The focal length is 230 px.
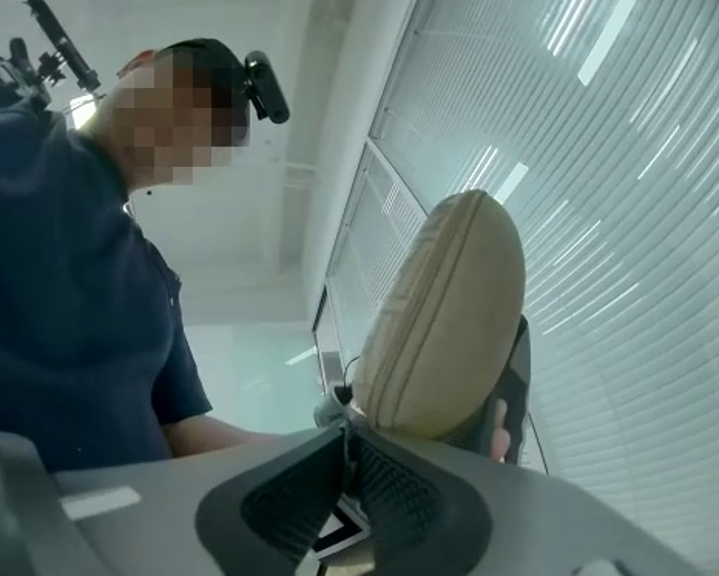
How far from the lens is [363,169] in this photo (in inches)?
50.09

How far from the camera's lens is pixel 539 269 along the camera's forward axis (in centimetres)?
42.7

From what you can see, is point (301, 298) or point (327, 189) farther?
point (301, 298)

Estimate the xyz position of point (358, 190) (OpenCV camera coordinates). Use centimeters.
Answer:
(-0.1, -58.2, 136.3)

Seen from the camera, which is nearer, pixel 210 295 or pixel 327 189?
pixel 327 189

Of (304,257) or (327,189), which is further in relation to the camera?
(304,257)

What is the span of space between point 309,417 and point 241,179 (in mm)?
2571

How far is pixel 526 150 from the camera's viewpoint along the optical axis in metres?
0.435

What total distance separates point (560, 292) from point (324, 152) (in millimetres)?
2165

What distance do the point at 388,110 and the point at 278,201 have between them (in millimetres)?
1742

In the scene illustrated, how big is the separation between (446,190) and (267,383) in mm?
2361

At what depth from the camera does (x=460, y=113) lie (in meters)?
0.608

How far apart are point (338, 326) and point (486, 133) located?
1.471 meters

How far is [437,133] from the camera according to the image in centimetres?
71.1

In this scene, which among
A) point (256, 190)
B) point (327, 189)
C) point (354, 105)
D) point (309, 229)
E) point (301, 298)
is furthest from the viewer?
point (301, 298)

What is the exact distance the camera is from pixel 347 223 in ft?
5.128

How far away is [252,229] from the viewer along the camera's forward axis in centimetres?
271.4

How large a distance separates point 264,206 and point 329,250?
46.52 inches

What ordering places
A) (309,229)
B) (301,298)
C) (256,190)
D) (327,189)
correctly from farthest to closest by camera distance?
(301,298)
(309,229)
(256,190)
(327,189)

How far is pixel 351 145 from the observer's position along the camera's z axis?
1367 millimetres

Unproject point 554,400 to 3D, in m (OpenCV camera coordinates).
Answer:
(0.397, 0.213, 0.360)

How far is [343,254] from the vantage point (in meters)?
1.682

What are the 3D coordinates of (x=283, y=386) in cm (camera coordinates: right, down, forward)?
(-80.5, 103.3, 223.8)
